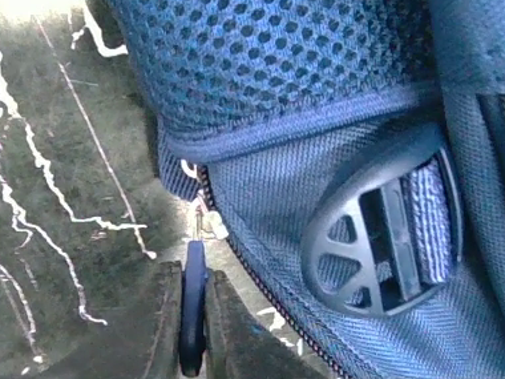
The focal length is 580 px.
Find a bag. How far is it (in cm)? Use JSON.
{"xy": [366, 25], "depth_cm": 11.9}
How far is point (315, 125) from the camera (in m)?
0.12
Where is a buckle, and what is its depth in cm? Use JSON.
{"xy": [382, 245], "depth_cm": 12.2}
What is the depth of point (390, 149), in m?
0.12
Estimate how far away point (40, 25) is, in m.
0.15
